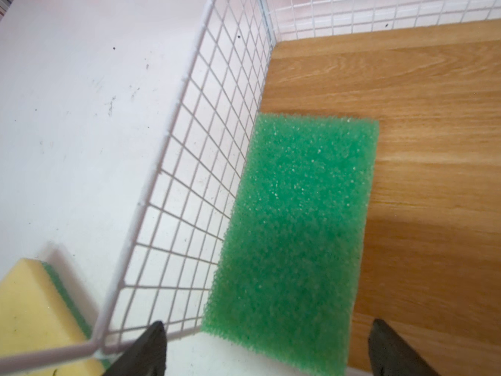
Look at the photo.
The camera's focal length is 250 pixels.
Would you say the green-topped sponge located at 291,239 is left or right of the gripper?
Right
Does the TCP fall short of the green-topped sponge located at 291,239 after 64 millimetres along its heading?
No
